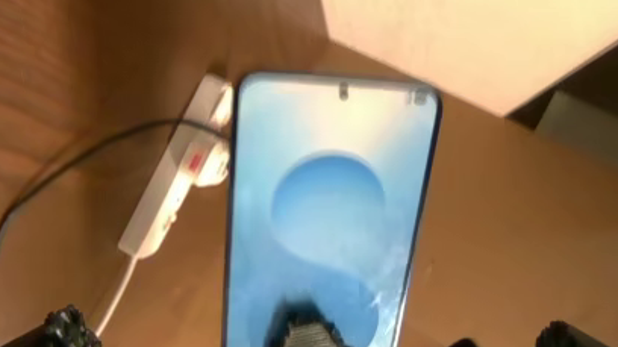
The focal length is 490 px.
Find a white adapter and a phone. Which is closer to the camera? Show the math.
White adapter: at (194, 164), depth ≈ 49.2 cm
Phone: at (335, 135), depth ≈ 17.5 cm
Compare the depths: 17.5 < 49.2
Answer: phone
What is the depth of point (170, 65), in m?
0.437
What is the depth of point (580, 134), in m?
0.862
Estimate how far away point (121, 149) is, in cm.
43.0
